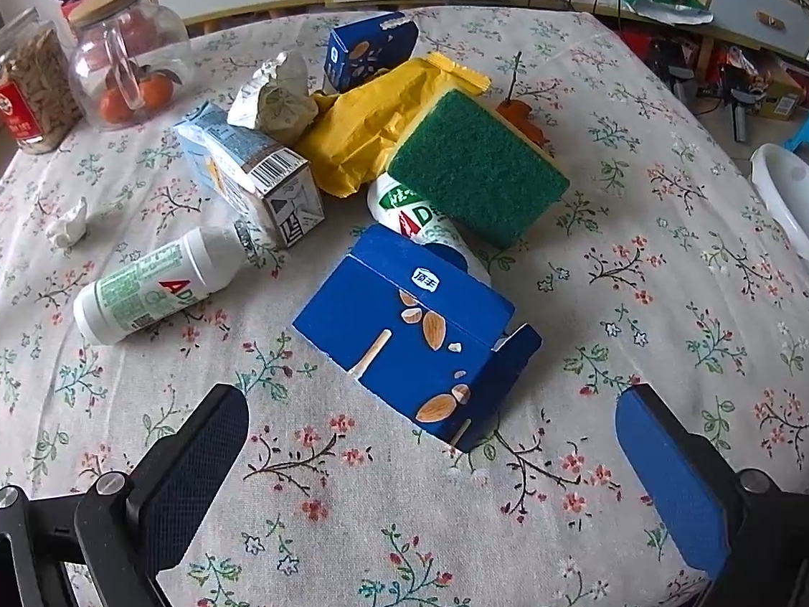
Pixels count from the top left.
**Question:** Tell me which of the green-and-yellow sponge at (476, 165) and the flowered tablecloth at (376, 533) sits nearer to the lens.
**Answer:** The flowered tablecloth.

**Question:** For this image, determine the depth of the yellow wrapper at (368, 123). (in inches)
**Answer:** 9.3 in.

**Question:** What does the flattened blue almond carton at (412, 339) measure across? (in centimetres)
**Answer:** 6.6 cm.

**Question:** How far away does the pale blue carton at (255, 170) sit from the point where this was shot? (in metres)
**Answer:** 0.207 m.

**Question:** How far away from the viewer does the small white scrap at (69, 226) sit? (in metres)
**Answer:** 0.216 m.

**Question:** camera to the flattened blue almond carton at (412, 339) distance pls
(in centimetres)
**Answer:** 18.6 cm.

